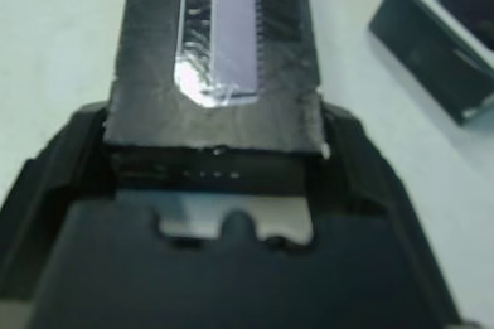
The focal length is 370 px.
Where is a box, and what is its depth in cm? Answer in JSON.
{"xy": [214, 109], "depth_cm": 9.2}
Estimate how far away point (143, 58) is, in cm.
9.9
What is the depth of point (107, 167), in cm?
9.6
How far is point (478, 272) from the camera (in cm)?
10.1
